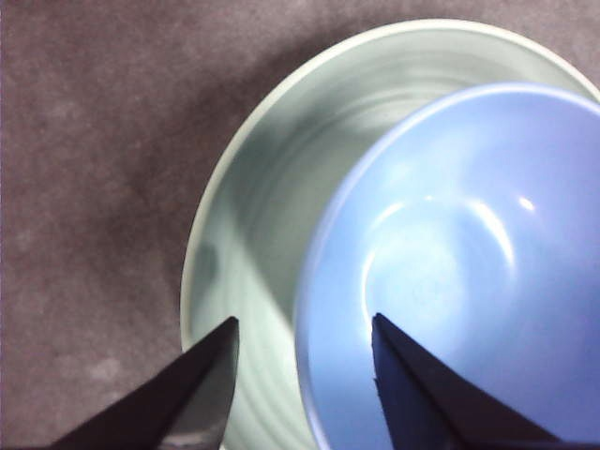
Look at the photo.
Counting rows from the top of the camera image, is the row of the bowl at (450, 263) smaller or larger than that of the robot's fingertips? Smaller
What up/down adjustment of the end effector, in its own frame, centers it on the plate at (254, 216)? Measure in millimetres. Up: 22 millimeters
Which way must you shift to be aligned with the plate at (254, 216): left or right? Left
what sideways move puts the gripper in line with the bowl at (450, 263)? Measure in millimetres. Right: 57 millimeters
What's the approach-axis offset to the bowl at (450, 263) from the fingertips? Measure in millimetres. 50 millimeters
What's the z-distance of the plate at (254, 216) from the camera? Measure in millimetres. 149 millimeters
